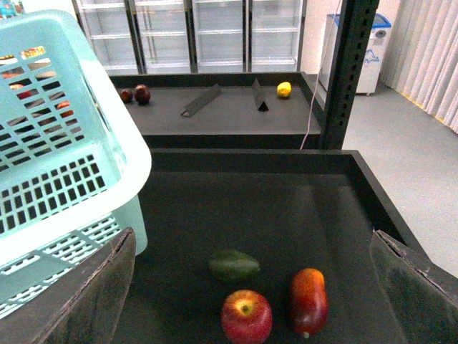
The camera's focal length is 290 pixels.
What three-part shift, in the hand's frame, reaches the elongated red-orange fruit at 310,300? Reply in plain English.
Your fingertips get to the elongated red-orange fruit at 310,300 if you move the hand 4.8 inches right, 13.2 inches down and 8.7 inches forward.
I need the approach-axis distance from the fingertips to the apple. Reply in plain English.
The forward offset of the apple from the gripper's fingertips along the tool axis is 7.4 inches.
Teleop check: in the wrist view, should I jog up or down to line up with the dark green oval fruit at 233,265, and how far? Reply in plain English.
Viewed through the wrist-mounted camera, the dark green oval fruit at 233,265 is displaced vertically from the gripper's boresight by 13.3 inches down.
What's the range from the camera to the dark green oval fruit at 233,265? Reply in plain English.
The photo places the dark green oval fruit at 233,265 at a depth of 20.7 inches.
In the end effector frame, what up/down move lines me up with the apple? Reply in plain English.
The gripper's vertical error to the apple, expressed in its own frame, is 12.8 inches down.
